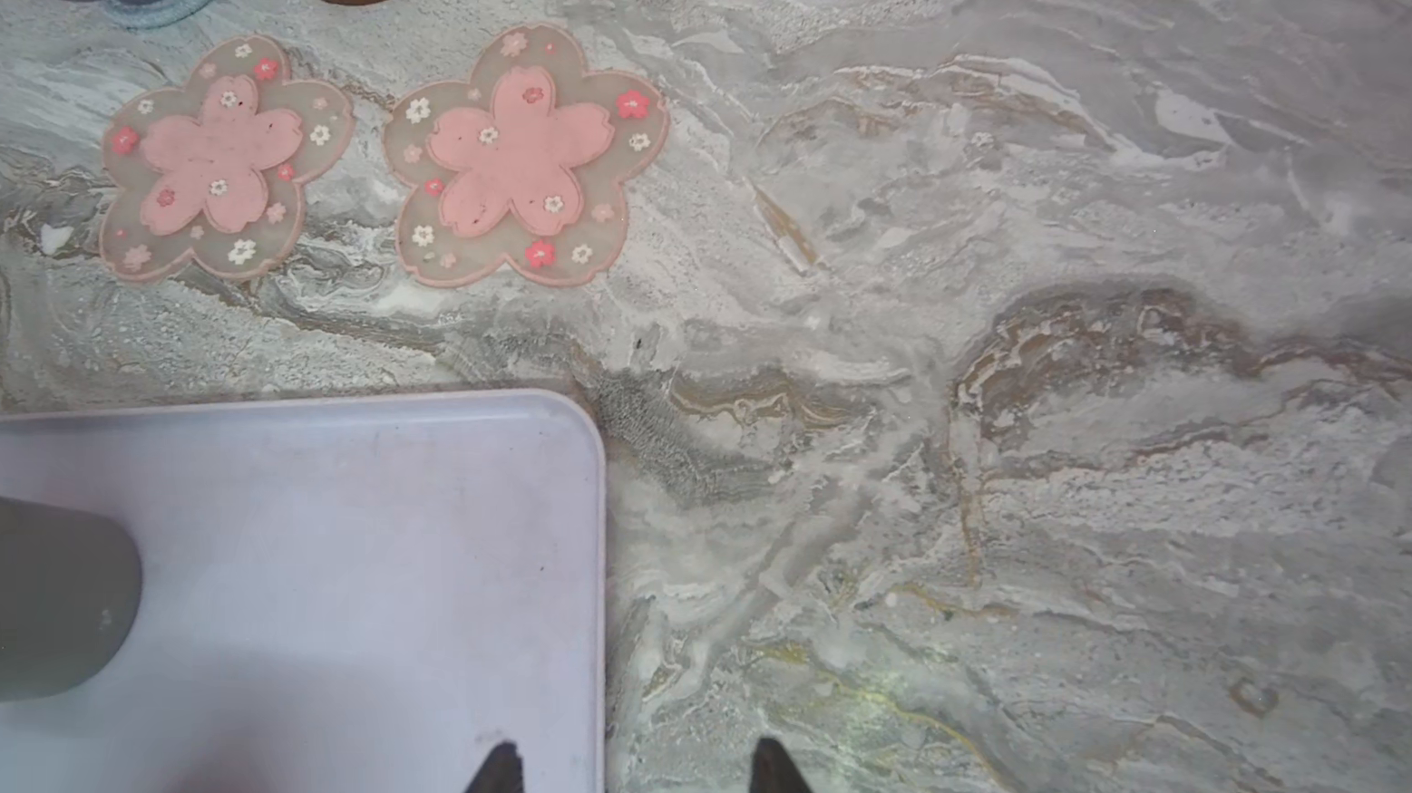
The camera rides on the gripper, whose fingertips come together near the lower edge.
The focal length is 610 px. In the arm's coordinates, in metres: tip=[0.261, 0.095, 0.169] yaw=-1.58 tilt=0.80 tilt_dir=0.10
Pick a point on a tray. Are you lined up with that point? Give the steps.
Tray: pixel (369, 619)
Spot straight below the gripper: (671, 698)
Offset right in the image ≈ -0.129 m
Offset up in the image ≈ 0.030 m
Image right, in the arm's axes = (cos(yaw), sin(yaw)) = (cos(-1.58), sin(-1.58)) = (-0.009, -1.000)
Image up, in the arm's axes = (-sin(yaw), cos(yaw)) = (1.000, -0.009)
Move = offset right · image right + offset up · image up = -0.129 · (-0.009, -1.000) + 0.030 · (1.000, -0.009) = (0.031, 0.129) m
Target = tip + move = (0.261, 0.095) + (0.031, 0.129) = (0.292, 0.224) m
Length of the move = √(0.031² + 0.129²) = 0.133 m
Lined up (within 0.02 m)? 0.133 ≥ 0.02, so no
